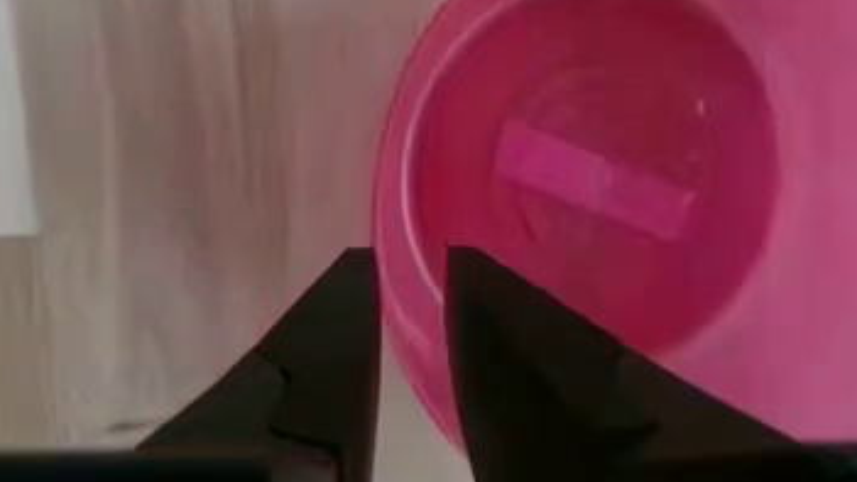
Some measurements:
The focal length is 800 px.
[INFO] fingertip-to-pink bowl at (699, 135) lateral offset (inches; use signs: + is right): +2.6
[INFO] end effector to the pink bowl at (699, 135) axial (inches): 2.5
